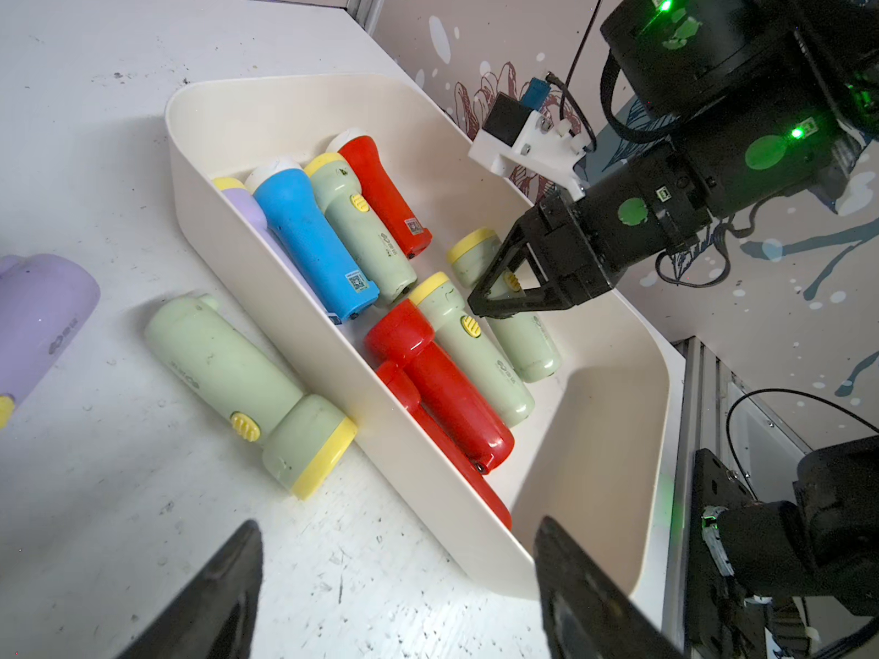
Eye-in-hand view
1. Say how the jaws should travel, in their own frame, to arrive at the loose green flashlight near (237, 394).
left by 3.2 in, down by 1.1 in, forward by 3.6 in
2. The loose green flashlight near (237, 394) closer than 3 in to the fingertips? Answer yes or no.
no
